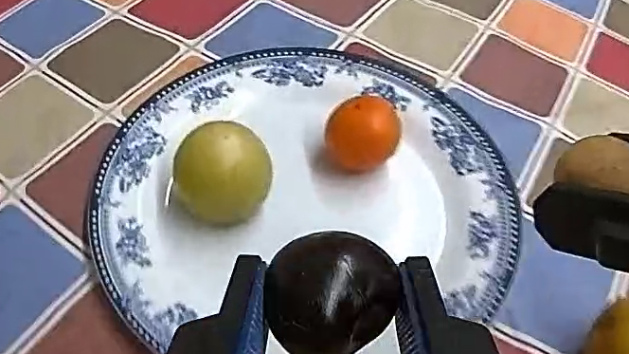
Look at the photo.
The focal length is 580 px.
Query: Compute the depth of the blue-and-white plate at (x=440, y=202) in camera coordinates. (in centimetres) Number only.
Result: 30.5
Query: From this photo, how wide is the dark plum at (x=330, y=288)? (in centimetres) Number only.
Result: 2.7
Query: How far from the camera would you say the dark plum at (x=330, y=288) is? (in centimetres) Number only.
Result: 10.4
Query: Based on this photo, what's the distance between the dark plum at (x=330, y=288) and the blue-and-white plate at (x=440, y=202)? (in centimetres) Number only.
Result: 20.9
